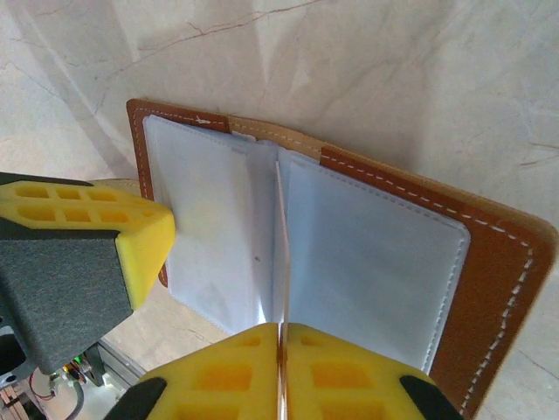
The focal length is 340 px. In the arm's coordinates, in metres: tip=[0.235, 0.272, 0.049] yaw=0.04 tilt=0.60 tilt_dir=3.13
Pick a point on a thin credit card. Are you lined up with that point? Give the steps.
Thin credit card: pixel (279, 236)
Going straight down, the gripper lands at: (326, 288)
Gap right in the picture ≈ -0.018 m
Gap up in the picture ≈ 0.015 m
Picture right, in the arm's axes = (cos(yaw), sin(yaw)) = (cos(0.04), sin(0.04)) = (0.999, 0.040)
Picture up, in the arm's axes = (-sin(yaw), cos(yaw)) = (-0.040, 0.999)
Move = gap right * picture right + gap up * picture up = -0.018 * (0.999, 0.040) + 0.015 * (-0.040, 0.999) = (-0.019, 0.014) m
Target = tip + move = (0.235, 0.272) + (-0.019, 0.014) = (0.216, 0.286) m
Length of the move = sqrt((-0.019)^2 + 0.014^2) = 0.024 m
Lined up (within 0.02 m)? 0.024 >= 0.02, so no
